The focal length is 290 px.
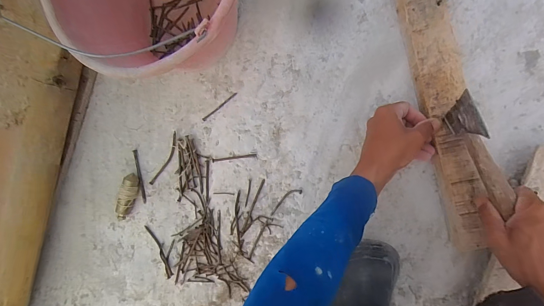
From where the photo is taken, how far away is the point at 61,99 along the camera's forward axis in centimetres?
46.7

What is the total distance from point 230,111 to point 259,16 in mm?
164

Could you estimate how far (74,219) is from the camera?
52.3 cm

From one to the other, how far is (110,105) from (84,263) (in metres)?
0.291

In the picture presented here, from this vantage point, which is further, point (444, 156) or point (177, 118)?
point (177, 118)

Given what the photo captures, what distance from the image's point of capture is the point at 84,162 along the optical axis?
51.8cm

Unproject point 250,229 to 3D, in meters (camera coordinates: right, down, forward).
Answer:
(-0.036, 0.127, 0.479)

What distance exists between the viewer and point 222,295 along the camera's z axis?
1.599 ft

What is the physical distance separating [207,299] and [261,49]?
0.430 meters

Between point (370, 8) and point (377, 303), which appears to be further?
point (370, 8)

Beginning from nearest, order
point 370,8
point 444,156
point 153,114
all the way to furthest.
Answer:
point 444,156 → point 370,8 → point 153,114

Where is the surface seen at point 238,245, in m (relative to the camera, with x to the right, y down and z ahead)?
(-0.056, 0.154, 0.481)

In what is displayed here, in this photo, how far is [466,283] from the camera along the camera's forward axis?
1.426 ft

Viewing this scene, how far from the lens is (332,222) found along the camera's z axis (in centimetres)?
31.8

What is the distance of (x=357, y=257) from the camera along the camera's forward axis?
42.1 cm

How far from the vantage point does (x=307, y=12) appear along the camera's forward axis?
1.528ft

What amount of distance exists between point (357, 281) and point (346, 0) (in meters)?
0.431

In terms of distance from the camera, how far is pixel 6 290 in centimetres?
45.1

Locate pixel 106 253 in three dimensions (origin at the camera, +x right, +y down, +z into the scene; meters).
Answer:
(-0.298, 0.181, 0.517)

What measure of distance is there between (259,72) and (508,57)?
0.375 metres

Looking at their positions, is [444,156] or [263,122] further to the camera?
[263,122]

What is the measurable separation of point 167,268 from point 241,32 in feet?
1.385

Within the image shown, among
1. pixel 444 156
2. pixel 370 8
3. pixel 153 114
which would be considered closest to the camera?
pixel 444 156
